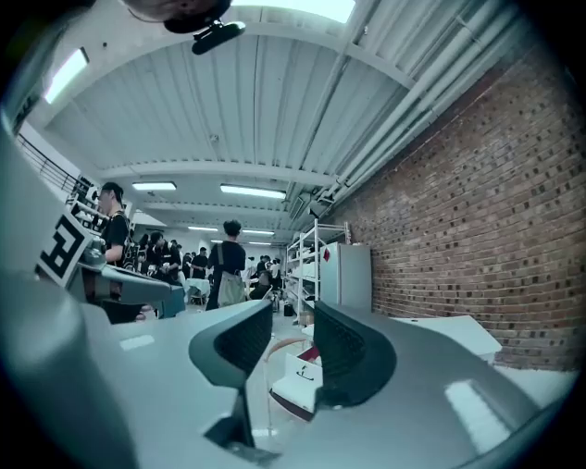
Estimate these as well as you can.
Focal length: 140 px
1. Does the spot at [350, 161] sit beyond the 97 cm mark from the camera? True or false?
true
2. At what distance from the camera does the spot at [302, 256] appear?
about 281 cm
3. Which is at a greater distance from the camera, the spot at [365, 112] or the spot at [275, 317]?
the spot at [275, 317]
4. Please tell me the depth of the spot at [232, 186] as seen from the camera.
about 217 cm
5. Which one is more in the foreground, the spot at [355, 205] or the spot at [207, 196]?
the spot at [355, 205]
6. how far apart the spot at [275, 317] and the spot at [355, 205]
about 285 cm
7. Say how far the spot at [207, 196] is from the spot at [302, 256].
about 278 cm
